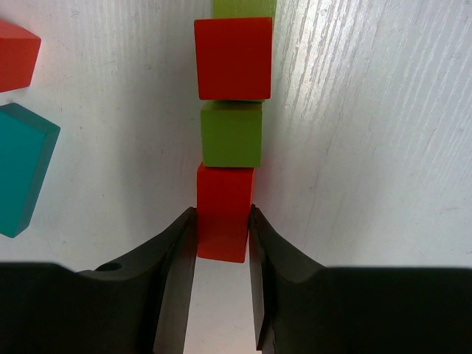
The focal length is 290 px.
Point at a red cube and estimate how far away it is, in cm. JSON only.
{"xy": [20, 44], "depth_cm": 12.0}
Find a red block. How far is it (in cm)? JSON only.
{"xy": [233, 47], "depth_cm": 9.3}
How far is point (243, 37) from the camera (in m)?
0.09
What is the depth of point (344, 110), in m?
0.13
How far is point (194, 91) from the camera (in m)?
0.14
